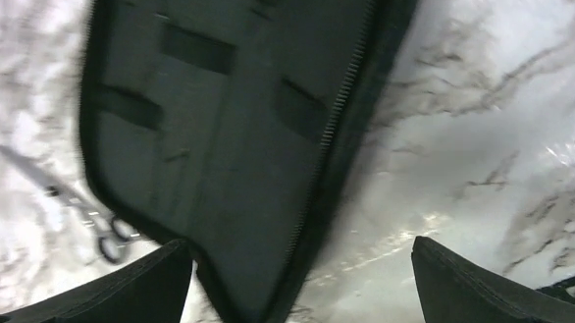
Operator: Determine how far the end effector tips are from the plain scissors. A rough figure will do. Spell it out.
Robot: Twenty-one centimetres
